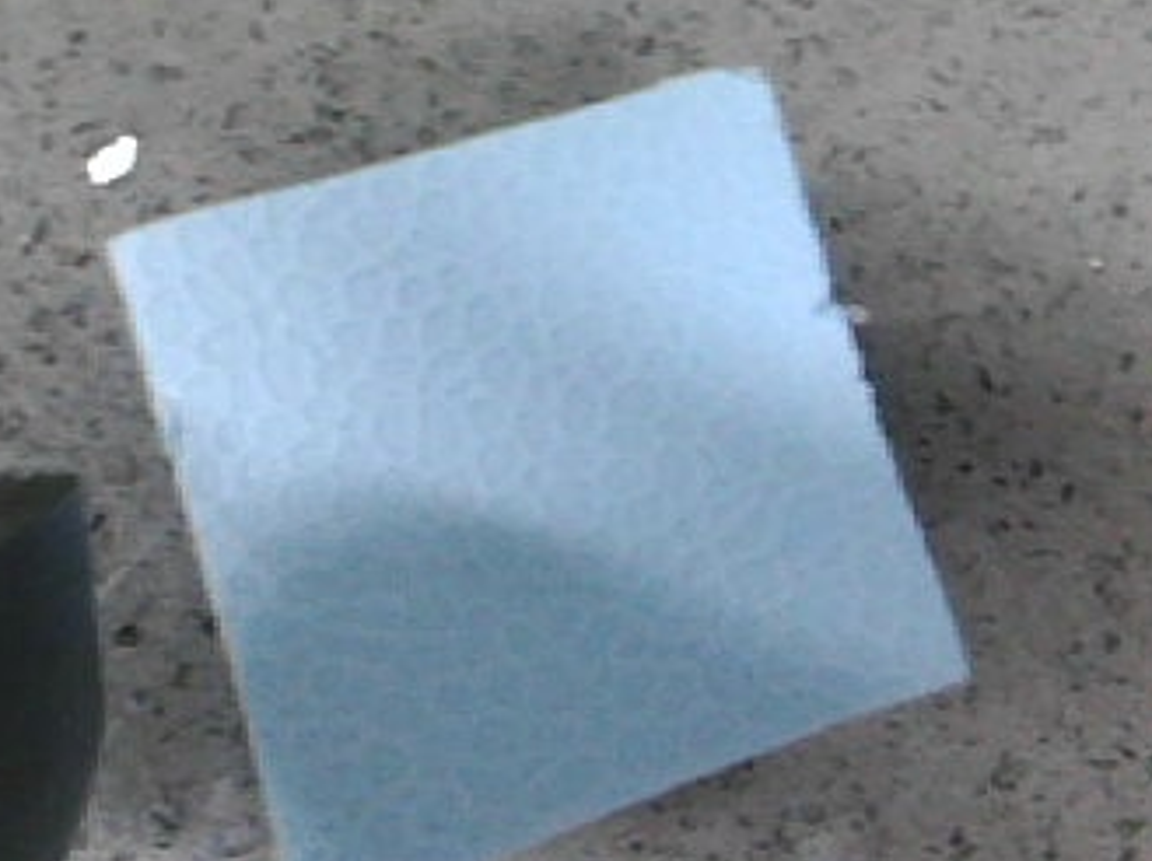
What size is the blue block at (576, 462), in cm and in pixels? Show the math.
True size: about 5.8 cm
Endpoints: (210, 585), (861, 368)
Apparent size = sqrt((861 - 210)^2 + (585 - 368)^2) = 686 px
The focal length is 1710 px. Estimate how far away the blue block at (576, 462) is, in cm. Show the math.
Depth = focal length * true size / apparent size = 1710 * 5.8 / 686 = 14.5 cm
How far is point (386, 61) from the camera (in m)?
0.212
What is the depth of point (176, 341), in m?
0.142
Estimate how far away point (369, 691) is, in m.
0.140
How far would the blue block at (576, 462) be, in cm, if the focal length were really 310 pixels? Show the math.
Depth = focal length * true size / apparent size = 310 * 5.8 / 686 = 2.6 cm
